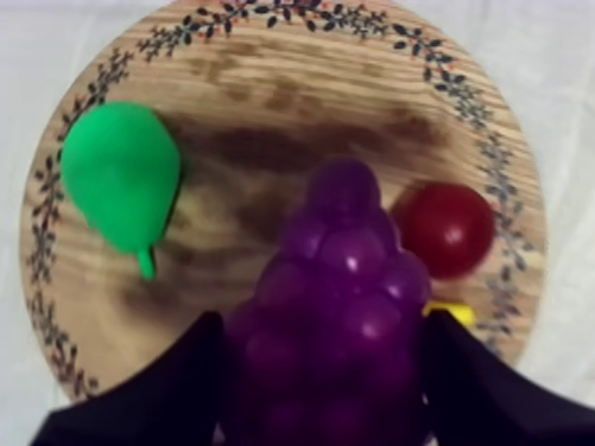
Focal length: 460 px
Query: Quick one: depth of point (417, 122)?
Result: Its depth is about 23.7 centimetres.
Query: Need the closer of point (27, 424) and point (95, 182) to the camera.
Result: Looks like point (95, 182).
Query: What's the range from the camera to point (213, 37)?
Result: Roughly 24.0 centimetres from the viewpoint.
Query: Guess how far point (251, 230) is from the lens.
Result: Roughly 24.4 centimetres.
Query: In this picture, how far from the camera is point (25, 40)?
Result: Roughly 26.0 centimetres.
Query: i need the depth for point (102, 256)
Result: 24.8 centimetres or so.
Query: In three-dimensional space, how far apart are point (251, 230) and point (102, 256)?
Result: Close to 8.9 centimetres.
